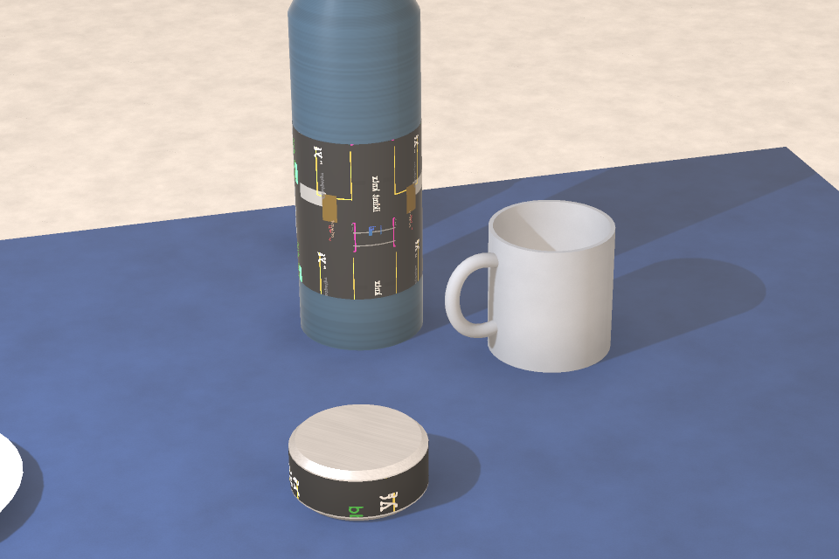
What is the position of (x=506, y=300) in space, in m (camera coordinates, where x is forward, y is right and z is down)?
(1.248, 0.059, 0.014)

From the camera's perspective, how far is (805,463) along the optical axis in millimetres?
1152

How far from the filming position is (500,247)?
1236 mm

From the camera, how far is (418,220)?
1.27 metres

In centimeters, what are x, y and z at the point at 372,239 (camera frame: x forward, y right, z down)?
(125.1, -3.2, -2.7)

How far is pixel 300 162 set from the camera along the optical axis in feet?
4.09

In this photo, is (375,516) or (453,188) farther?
(453,188)

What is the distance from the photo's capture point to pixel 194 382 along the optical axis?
1250 millimetres

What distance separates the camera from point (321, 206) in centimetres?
124.6

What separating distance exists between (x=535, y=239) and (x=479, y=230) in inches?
6.46

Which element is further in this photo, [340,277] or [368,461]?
[340,277]

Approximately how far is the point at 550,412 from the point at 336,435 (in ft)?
0.54

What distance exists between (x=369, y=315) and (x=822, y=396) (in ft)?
1.02

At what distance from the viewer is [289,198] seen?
122.22 inches

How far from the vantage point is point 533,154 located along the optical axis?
3268 mm

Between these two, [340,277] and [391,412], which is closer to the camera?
[391,412]

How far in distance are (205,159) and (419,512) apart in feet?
7.26
